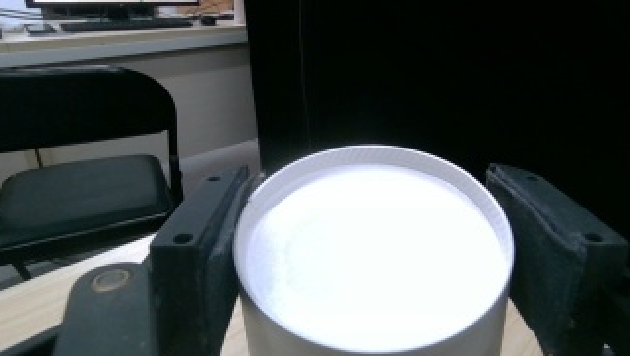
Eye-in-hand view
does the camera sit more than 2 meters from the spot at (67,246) no
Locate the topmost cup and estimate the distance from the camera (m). (373,229), 0.091 meters
